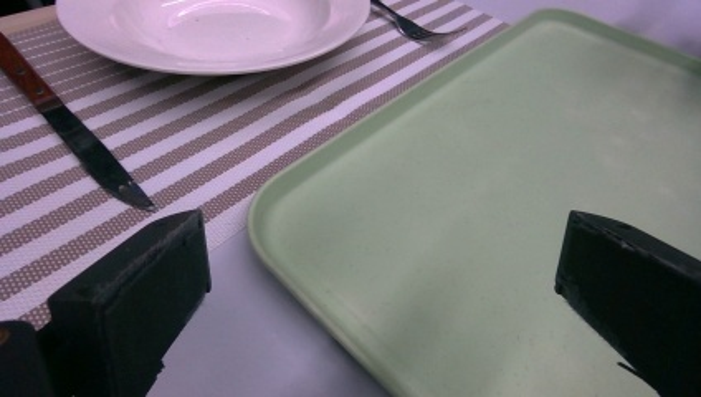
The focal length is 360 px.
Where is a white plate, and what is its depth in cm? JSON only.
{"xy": [176, 37], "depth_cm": 26.6}
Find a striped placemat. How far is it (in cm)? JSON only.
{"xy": [202, 134], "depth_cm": 21.6}
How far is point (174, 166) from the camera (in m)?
0.199
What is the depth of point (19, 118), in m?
0.211
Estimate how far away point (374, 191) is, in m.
0.197
